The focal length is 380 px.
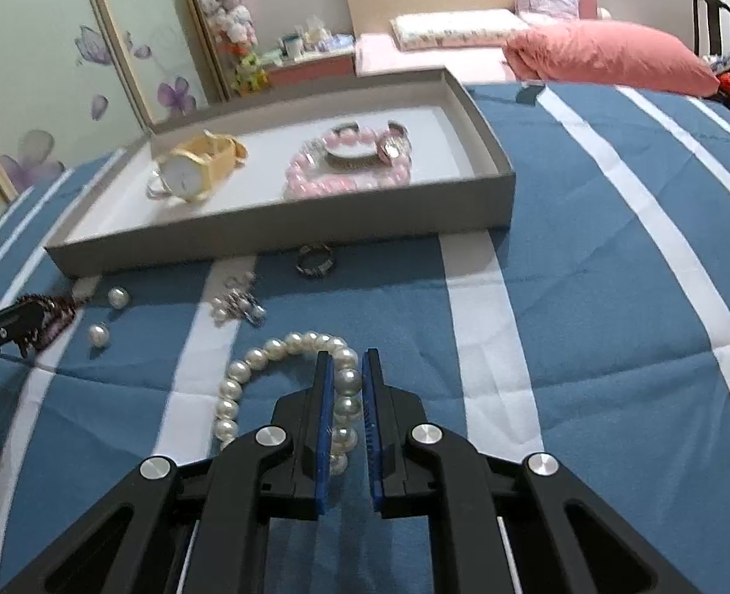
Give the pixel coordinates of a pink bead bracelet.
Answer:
(343, 180)

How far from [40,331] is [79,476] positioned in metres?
0.114

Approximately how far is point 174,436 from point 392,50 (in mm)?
1734

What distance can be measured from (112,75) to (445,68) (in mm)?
1432

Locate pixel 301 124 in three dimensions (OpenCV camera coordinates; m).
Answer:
(-0.058, -0.158, 0.319)

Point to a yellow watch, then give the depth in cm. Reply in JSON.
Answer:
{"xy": [193, 168], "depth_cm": 23.8}

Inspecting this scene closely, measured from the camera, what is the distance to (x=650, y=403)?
0.375ft

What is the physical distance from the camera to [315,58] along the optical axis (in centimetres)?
154.1

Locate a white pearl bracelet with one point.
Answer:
(282, 391)

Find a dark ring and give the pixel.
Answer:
(317, 261)

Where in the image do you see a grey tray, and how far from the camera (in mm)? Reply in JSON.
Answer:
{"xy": [288, 232], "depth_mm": 191}

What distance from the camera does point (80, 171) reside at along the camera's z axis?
1.299ft

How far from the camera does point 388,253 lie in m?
0.190

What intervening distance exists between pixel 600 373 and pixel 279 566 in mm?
139

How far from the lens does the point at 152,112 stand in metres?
1.289

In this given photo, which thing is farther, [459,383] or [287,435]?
[459,383]

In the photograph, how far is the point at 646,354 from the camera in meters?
0.128

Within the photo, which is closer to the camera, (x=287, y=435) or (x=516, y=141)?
(x=287, y=435)

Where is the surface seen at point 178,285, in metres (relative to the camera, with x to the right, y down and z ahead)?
(-0.108, -0.006, 0.201)

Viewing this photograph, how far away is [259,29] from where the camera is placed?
1.656 meters

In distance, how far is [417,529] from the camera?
0.349ft

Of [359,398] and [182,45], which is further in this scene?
[182,45]
